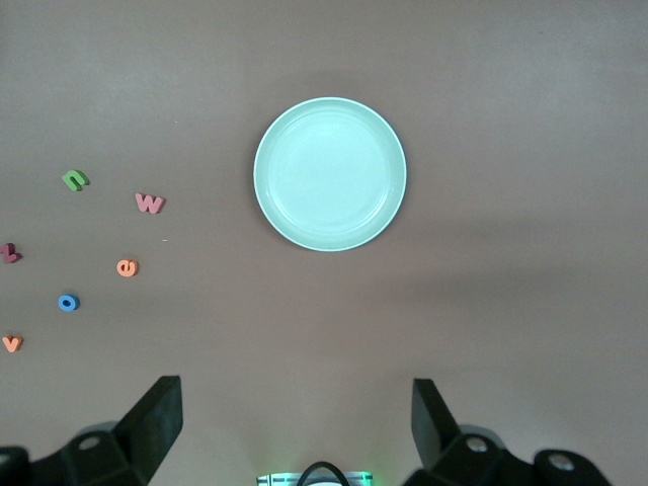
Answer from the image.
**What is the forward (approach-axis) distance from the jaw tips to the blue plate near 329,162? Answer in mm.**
Approx. 376 millimetres.

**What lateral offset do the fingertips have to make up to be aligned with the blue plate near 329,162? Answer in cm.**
1.8 centimetres right.

